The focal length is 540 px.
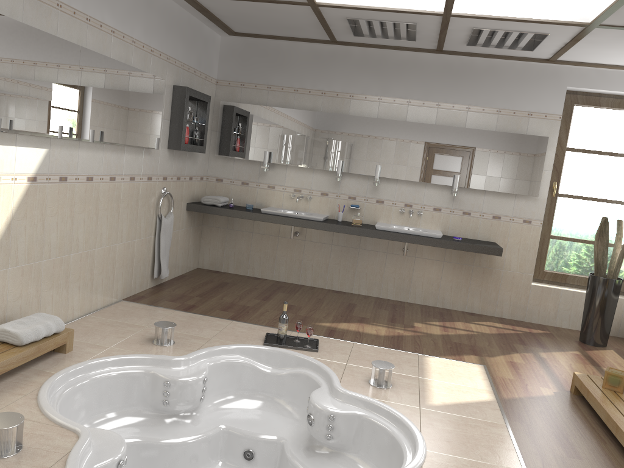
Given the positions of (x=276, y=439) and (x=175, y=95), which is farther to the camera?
(x=175, y=95)

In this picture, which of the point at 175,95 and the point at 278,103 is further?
the point at 278,103

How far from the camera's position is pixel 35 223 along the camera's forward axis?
3.39m

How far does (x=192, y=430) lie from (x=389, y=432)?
1243 millimetres

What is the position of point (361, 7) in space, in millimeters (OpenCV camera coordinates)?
(383, -1767, 4219)

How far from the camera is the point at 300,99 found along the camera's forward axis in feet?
19.1

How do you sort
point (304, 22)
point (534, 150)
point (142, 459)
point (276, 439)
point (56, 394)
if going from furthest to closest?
point (534, 150), point (304, 22), point (276, 439), point (142, 459), point (56, 394)

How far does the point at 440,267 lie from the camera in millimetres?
5746

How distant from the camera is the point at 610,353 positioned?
4852 millimetres

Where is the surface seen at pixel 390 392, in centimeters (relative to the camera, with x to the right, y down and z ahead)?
(49, 99, 336)

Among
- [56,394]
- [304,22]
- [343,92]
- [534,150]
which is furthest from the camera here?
[343,92]

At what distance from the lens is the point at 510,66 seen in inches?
214

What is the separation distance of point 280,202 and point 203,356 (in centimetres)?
268

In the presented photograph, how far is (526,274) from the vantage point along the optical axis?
559 centimetres

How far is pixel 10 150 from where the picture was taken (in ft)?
10.2

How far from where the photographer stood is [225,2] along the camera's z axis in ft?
15.1

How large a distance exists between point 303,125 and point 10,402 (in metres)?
3.95

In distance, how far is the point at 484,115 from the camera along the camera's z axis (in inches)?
217

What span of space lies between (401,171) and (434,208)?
0.53 m

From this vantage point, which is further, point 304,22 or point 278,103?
point 278,103

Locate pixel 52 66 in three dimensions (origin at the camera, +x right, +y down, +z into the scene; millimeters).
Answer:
(-1545, -996, 3219)

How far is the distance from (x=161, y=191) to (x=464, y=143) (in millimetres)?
3035

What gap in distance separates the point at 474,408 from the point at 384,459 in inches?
26.5
